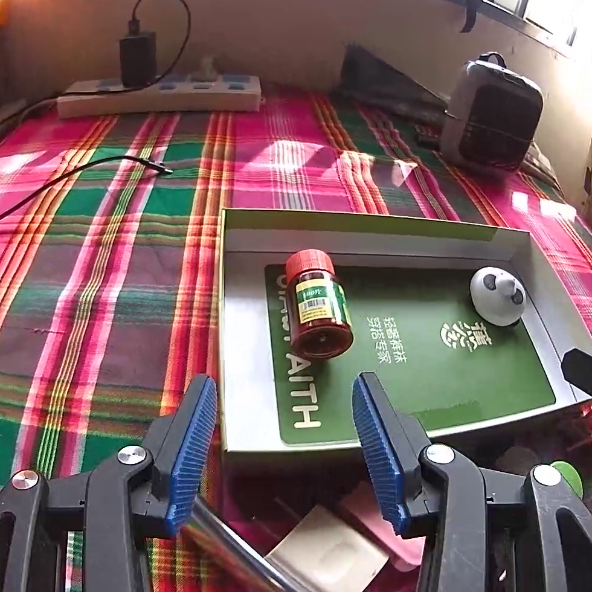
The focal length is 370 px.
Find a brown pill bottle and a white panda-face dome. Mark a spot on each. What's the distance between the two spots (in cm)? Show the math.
Brown pill bottle: pixel (319, 306), depth ≈ 18.2 cm
White panda-face dome: pixel (498, 296), depth ≈ 22.4 cm
Offset across the image ≈ 13.0 cm
Depth offset = 22.4 − 18.2 = 4.2 cm
Distance = √(offset across the image² + depth offset²) = √(13.0² + 4.2²) = 13.7 cm
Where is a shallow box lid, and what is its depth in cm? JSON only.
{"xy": [237, 336], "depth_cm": 20.0}
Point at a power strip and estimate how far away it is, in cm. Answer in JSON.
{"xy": [162, 98], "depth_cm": 38.1}
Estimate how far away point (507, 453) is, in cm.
15.3
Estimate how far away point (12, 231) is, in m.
0.234
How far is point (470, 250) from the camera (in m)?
0.259
